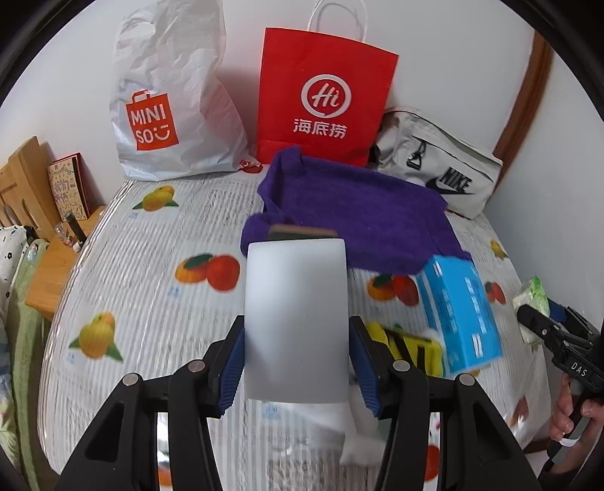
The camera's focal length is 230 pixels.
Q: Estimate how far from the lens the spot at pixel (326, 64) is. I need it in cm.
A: 27.0
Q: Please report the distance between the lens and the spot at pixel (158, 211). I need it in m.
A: 0.313
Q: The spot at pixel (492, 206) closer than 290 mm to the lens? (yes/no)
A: No.
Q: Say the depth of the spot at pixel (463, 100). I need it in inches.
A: 14.9
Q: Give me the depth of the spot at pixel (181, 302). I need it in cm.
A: 24.1
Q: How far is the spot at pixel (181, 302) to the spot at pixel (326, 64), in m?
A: 0.407
